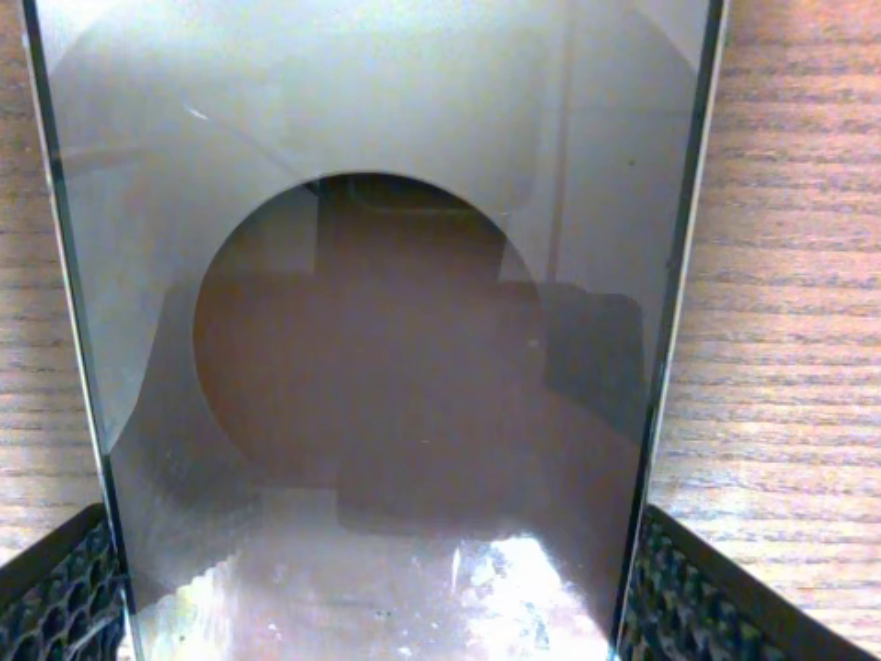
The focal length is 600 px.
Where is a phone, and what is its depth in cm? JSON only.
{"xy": [375, 184], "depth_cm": 7.5}
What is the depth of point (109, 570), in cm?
7.6
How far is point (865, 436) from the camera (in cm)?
9.2
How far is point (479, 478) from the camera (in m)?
0.09
